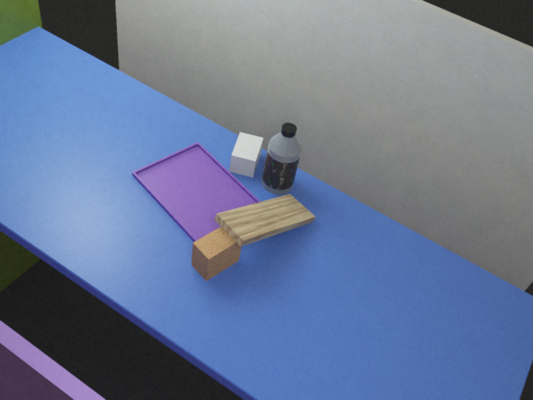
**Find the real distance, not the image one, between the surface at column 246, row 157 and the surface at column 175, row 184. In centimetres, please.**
15.9 centimeters

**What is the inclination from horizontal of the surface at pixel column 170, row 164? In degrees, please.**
0 degrees

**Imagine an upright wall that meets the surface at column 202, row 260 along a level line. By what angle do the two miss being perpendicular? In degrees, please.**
90 degrees

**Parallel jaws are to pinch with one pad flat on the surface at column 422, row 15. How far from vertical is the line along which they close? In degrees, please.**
90 degrees

